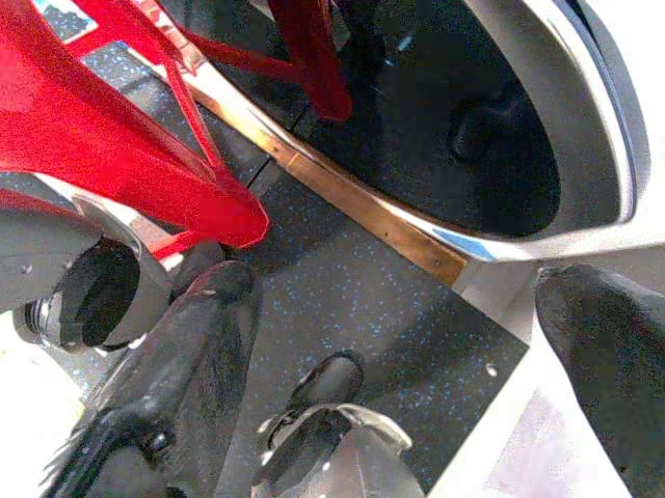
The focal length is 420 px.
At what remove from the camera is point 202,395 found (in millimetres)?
63

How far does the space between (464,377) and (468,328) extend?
72mm

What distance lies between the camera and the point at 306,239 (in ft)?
2.147

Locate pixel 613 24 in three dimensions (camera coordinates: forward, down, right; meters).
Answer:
(0.145, -0.076, 0.096)

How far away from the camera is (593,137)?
18.6 cm

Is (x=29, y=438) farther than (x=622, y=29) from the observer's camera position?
Yes

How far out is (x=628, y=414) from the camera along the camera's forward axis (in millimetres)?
71

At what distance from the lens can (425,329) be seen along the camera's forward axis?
2.074 feet

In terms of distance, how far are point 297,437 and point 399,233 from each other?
1.565 ft

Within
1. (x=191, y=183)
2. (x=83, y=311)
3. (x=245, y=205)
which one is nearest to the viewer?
(x=83, y=311)

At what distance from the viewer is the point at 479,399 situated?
0.621m

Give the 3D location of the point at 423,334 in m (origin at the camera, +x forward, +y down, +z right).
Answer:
(0.631, 0.136, 0.133)

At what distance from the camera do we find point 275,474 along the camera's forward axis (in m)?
0.254

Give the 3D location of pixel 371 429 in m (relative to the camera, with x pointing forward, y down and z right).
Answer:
(0.296, 0.131, 0.026)

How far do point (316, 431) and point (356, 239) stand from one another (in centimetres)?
40.7

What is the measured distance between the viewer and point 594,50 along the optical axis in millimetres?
152

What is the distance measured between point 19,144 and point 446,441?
623 millimetres

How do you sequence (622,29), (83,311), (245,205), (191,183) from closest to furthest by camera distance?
(622,29) < (83,311) < (191,183) < (245,205)

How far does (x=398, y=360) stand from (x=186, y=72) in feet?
2.058

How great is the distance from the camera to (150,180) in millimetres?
394

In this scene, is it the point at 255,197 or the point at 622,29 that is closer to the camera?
the point at 622,29

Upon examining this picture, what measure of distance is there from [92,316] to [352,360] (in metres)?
0.405
